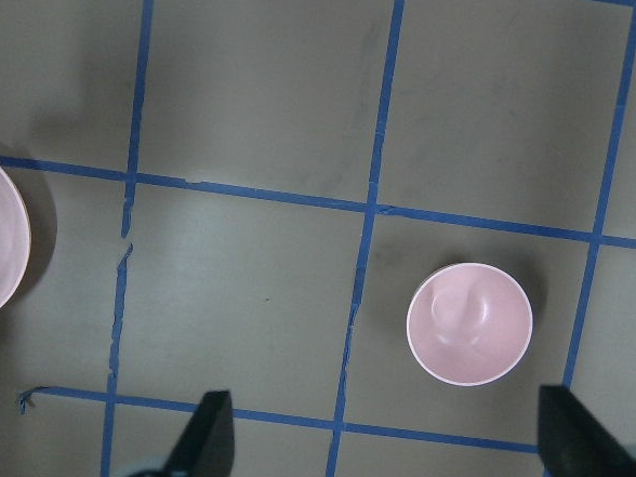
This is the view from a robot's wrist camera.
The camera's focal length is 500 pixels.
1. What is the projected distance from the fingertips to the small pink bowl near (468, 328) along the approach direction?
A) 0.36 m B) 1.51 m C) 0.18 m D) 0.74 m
A
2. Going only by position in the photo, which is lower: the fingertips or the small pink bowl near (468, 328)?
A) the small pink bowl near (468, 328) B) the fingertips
B
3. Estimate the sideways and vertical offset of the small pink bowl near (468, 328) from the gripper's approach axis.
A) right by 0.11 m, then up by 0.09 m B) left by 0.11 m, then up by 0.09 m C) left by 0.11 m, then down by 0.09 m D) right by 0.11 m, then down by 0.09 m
D
